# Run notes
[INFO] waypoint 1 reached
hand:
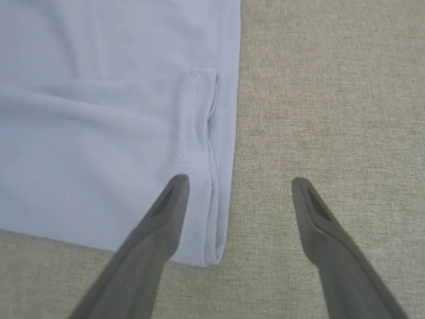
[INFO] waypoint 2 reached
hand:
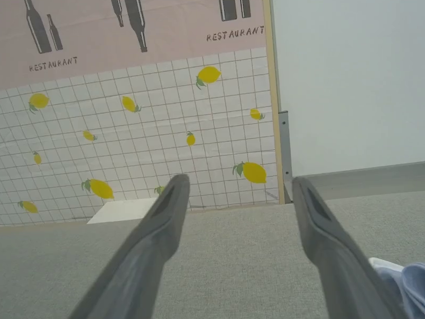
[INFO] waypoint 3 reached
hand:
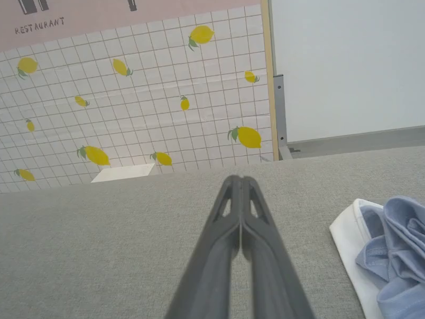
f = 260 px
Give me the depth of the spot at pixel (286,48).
910 millimeters
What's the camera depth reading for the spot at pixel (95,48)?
813 millimeters
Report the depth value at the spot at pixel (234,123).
880 millimeters
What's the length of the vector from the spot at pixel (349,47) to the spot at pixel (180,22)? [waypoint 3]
595 millimeters
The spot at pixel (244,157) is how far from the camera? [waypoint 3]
928 millimeters
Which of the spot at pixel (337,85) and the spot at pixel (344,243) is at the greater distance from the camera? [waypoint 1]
the spot at pixel (337,85)
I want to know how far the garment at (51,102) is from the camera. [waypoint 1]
169 millimeters
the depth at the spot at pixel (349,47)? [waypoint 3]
884 millimeters
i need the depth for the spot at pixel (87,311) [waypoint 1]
59 millimeters
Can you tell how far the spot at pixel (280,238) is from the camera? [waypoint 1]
147 millimeters
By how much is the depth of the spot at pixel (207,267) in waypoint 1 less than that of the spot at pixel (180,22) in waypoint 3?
607 millimeters
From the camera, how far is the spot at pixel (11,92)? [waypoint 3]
914 millimeters
